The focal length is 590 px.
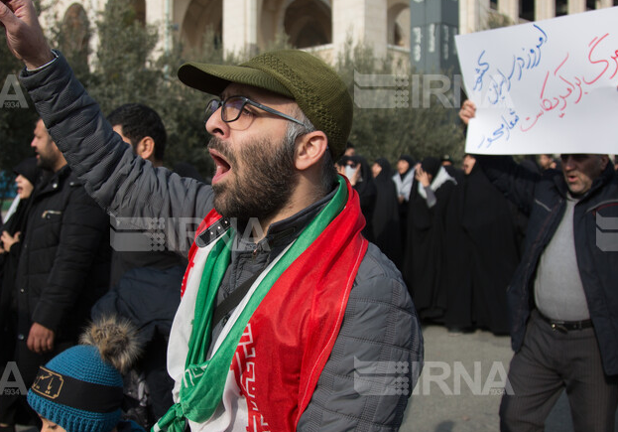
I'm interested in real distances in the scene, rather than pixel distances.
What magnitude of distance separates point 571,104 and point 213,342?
238cm

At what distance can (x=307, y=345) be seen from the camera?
49.1 inches

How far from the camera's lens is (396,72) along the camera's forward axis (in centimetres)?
1974

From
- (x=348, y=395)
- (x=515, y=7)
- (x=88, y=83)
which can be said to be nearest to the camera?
(x=348, y=395)

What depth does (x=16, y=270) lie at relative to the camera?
4121mm

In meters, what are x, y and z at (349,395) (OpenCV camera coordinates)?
(0.08, 0.37, 1.21)

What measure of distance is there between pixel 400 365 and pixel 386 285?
0.55ft

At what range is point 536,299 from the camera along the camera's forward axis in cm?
330

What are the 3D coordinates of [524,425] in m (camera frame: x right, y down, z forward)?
(1.15, 1.12, 3.26)

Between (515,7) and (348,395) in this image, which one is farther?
(515,7)

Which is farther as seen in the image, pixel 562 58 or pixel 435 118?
pixel 435 118

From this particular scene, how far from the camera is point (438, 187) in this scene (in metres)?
8.06

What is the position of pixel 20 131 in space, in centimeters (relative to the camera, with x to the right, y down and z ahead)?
(-631, -184, 1246)

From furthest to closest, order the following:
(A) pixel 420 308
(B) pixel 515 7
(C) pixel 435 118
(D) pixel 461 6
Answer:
(B) pixel 515 7 > (D) pixel 461 6 > (C) pixel 435 118 > (A) pixel 420 308

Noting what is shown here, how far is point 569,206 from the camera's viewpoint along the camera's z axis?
10.7ft

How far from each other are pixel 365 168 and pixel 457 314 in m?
2.19

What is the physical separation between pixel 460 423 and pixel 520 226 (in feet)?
10.8

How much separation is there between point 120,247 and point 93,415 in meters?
1.29

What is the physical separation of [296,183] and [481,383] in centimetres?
452

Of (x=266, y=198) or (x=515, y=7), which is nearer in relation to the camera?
(x=266, y=198)

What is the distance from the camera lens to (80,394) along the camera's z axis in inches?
80.8

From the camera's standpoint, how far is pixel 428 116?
55.9 ft

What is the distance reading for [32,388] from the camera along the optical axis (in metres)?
2.09
